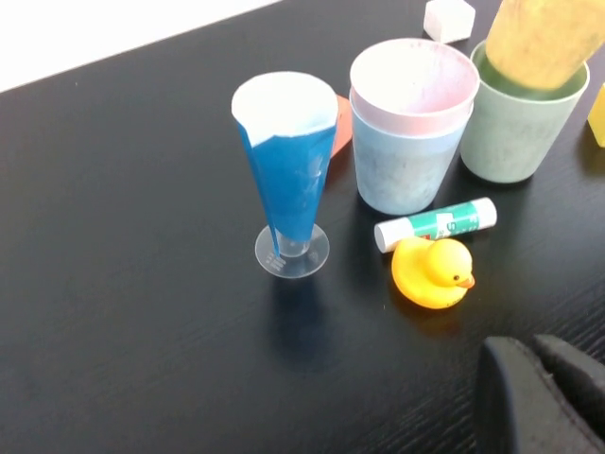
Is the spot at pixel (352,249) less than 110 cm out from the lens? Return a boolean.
true

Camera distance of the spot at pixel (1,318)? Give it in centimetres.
39.2 cm

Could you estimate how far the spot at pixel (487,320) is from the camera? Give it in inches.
14.9 in

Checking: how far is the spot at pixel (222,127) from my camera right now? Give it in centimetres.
52.5 cm

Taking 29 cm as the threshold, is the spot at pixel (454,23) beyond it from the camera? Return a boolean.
true

